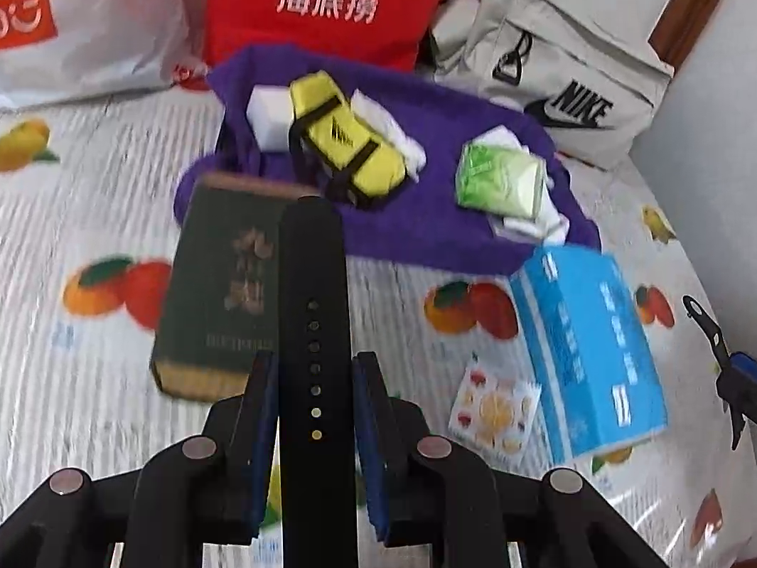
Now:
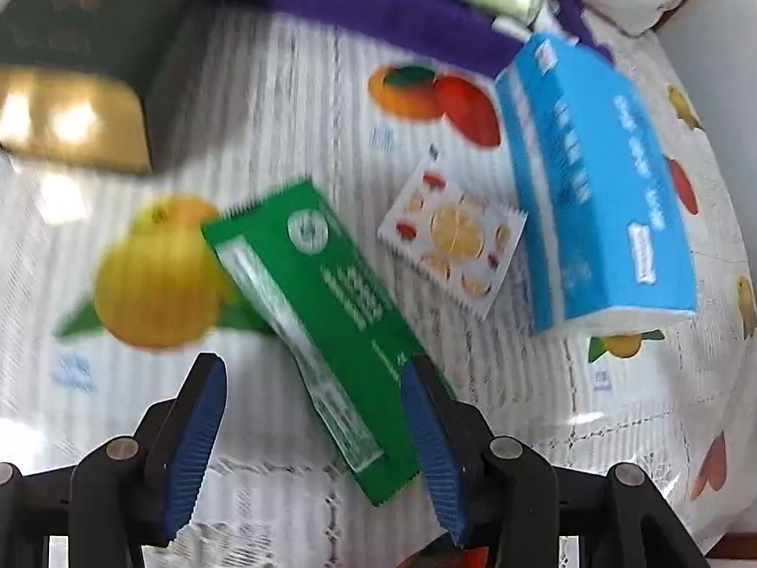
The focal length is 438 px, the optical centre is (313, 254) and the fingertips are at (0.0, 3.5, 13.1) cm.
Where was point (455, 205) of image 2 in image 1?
[493, 393]
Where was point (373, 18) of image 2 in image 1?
[424, 253]
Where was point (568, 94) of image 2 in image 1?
[567, 297]
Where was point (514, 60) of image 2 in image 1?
[525, 265]
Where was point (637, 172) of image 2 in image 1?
[617, 344]
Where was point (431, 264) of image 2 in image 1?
[482, 439]
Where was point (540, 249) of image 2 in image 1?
[552, 409]
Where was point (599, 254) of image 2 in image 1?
[592, 413]
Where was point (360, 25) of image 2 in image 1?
[413, 258]
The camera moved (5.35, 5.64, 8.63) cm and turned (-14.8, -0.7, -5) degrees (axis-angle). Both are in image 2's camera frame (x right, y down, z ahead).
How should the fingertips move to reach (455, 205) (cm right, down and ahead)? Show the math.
Match in image 1: (493, 393)
Lens distortion: too large to triangulate
Depth: about 20.2 cm
Right of the camera: about 6.8 cm
Down from the camera: about -2.3 cm
From the fingertips = (right, down, depth) - fingertips = (6.8, -2.3, 20.2) - (0.0, 3.5, 13.1) = (6.8, -5.8, 7.1) cm
Between the fingers? no
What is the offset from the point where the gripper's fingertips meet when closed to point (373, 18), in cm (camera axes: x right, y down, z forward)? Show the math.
Match in image 1: (424, 253)
Lens distortion: too large to triangulate
Depth: about 21.4 cm
Right of the camera: about 3.3 cm
Down from the camera: about -13.0 cm
From the fingertips = (right, down, depth) - fingertips = (3.3, -13.0, 21.4) - (0.0, 3.5, 13.1) = (3.3, -16.5, 8.3) cm
Between the fingers? no
